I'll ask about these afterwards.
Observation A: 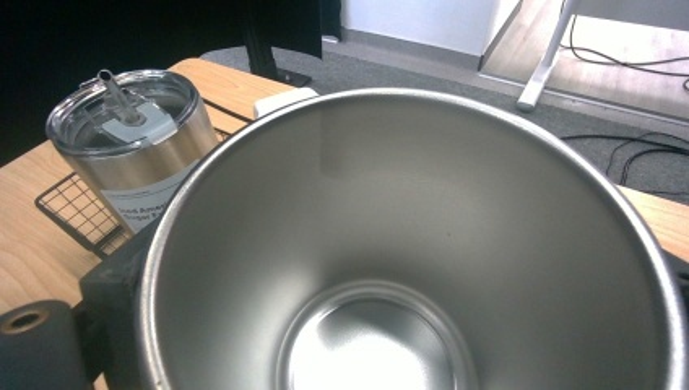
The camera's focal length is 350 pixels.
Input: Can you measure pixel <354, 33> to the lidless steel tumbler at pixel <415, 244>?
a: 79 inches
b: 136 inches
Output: a
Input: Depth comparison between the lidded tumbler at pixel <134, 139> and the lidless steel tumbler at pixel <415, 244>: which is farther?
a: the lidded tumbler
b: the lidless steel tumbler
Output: a
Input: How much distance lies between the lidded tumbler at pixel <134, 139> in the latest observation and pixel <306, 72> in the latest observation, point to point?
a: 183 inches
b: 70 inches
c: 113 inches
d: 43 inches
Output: b
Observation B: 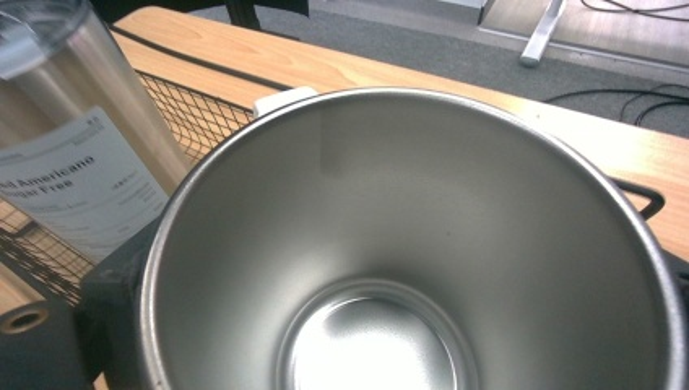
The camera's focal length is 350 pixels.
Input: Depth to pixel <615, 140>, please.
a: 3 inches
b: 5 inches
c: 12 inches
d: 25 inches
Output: c
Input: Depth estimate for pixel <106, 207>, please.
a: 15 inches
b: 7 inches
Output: b
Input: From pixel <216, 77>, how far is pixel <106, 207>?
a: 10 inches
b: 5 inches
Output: a
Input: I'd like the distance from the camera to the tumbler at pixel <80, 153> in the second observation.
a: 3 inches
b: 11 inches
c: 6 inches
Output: c
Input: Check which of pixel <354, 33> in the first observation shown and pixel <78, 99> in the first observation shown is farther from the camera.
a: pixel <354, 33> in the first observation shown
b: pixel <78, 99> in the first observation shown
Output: a
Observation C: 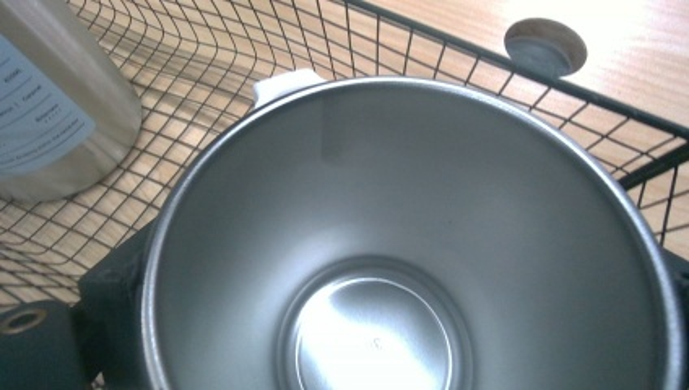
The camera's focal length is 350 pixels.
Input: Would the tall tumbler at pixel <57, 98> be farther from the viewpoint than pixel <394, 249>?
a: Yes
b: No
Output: a
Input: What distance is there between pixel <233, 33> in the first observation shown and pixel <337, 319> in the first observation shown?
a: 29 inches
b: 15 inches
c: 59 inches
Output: c
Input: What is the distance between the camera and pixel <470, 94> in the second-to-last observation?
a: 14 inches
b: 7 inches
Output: a
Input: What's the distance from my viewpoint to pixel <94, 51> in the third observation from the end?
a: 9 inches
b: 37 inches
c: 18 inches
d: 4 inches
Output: b
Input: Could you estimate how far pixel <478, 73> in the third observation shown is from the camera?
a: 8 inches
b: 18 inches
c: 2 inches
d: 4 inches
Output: a
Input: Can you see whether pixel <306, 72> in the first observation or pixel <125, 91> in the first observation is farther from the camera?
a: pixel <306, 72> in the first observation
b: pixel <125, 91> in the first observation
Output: a
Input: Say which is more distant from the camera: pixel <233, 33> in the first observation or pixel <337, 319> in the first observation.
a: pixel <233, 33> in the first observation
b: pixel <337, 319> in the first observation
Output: a
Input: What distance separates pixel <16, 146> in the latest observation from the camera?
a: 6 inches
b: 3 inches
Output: a
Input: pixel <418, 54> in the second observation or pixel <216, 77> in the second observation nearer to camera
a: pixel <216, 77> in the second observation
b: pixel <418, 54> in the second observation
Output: a
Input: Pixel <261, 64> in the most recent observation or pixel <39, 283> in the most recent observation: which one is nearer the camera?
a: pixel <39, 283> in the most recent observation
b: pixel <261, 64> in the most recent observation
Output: a
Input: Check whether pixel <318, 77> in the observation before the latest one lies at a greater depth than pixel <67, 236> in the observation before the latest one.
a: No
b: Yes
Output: b
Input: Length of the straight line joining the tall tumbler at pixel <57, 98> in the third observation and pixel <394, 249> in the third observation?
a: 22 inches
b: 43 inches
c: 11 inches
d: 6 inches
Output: d
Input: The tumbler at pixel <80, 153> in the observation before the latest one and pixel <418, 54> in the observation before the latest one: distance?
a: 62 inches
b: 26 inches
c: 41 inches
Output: a
